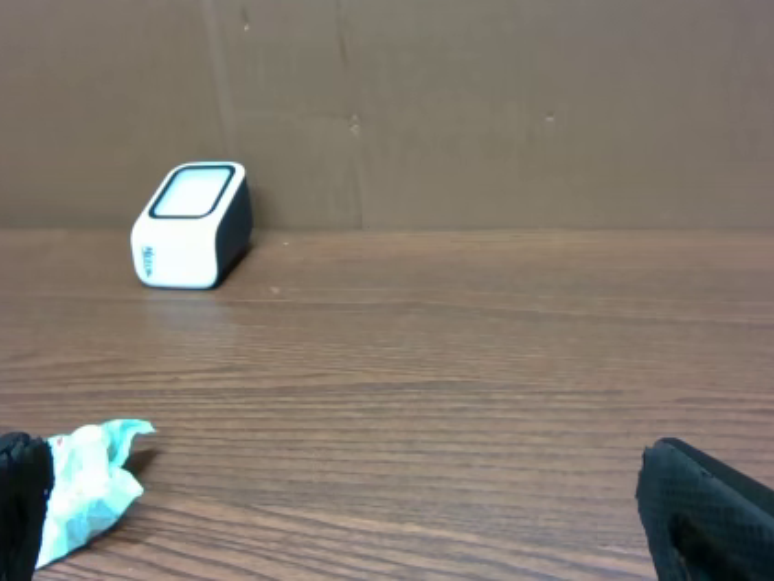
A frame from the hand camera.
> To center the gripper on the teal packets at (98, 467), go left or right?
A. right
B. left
B.
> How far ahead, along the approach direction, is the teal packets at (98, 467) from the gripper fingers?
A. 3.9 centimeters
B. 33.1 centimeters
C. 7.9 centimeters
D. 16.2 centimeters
D.
